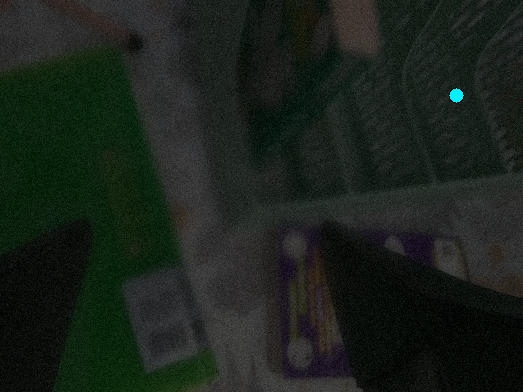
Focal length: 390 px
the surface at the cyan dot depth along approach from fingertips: 23.2 cm
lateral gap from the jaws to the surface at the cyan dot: 25.1 cm right
